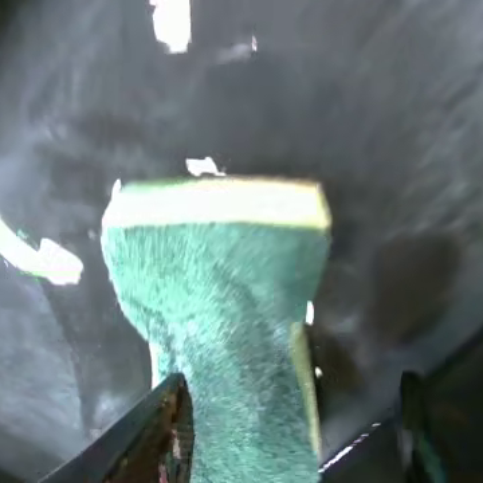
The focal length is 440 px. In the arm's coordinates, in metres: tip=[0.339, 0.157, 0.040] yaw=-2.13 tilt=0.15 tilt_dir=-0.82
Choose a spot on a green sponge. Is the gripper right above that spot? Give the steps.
Green sponge: at (222, 309)
Where the gripper would land: (288, 314)
Gap right in the image ≈ -0.020 m
Gap up in the image ≈ 0.003 m
Image right, in the arm's axes = (cos(yaw), sin(yaw)) = (cos(-2.13), sin(-2.13)) = (-0.531, -0.848)
Image up, in the arm's axes = (-sin(yaw), cos(yaw)) = (0.848, -0.531)
Move = gap right · image right + gap up · image up = -0.020 · (-0.531, -0.848) + 0.003 · (0.848, -0.531) = (0.013, 0.015) m
Goal = tip + move = (0.339, 0.157) + (0.013, 0.015) = (0.352, 0.172) m
Length of the move = √(0.013² + 0.015²) = 0.01985 m
Lined up (within 0.02 m)? 0.01985 < 0.02, so yes
